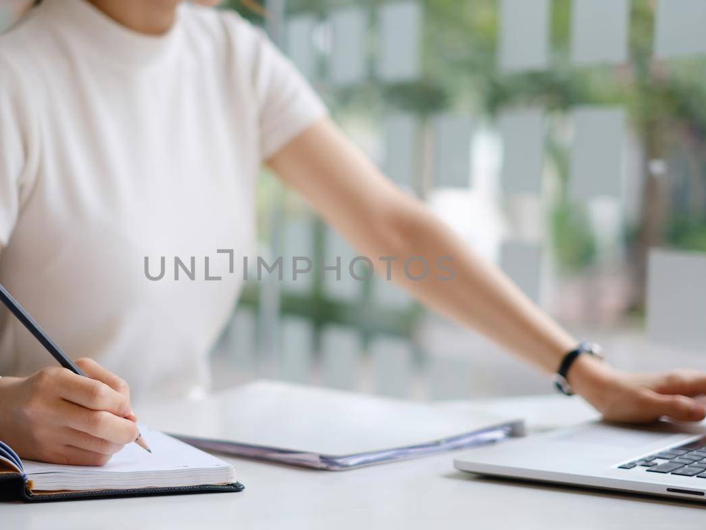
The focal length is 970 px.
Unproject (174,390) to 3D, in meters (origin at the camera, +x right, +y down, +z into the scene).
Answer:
(-0.23, 0.16, 1.24)

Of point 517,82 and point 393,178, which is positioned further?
point 517,82

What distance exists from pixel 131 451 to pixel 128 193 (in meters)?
0.49

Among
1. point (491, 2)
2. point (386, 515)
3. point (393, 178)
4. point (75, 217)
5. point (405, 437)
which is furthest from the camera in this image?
point (491, 2)

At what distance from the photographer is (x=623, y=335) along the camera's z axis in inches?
210

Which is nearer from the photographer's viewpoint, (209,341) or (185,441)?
(185,441)

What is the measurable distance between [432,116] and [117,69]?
75 cm

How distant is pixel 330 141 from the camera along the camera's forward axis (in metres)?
1.34

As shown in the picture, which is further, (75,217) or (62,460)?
(75,217)

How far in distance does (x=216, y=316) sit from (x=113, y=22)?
40 centimetres

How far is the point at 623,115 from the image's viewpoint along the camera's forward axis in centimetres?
135

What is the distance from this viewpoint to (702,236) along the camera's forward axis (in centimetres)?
425

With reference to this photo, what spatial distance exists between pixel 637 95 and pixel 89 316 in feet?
16.7

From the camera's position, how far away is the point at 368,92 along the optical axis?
227 cm

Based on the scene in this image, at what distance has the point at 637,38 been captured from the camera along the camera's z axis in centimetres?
494

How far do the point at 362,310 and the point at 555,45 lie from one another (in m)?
3.60

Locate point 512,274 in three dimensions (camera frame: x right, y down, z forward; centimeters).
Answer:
(26, 2, 162)

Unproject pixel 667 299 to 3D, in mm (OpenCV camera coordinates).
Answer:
(400, 43, 1262)

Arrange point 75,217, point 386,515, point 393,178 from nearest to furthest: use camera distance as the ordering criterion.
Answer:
1. point 386,515
2. point 75,217
3. point 393,178

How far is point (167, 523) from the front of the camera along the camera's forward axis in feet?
2.03

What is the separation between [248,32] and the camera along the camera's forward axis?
1377 mm

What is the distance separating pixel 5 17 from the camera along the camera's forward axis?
2.15 metres

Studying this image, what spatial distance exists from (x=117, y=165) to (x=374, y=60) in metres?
1.02
